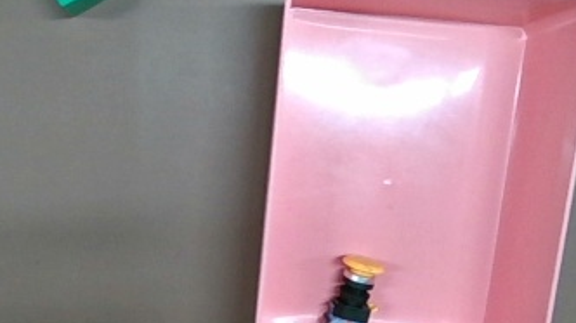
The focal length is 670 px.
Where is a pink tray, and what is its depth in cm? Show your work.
Location: (434, 98)
Edge pixels: (269, 172), (570, 199)
Span in pixels = √((570 − 269)² + (199 − 172)²) = 302 px
Real span ≈ 24.9 cm
Distance = focal length × real span / span in pixels = 670 × 24.9 / 302 = 55.2 cm
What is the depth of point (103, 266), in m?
0.63
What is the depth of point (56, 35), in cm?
59.1
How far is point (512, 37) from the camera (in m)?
0.59
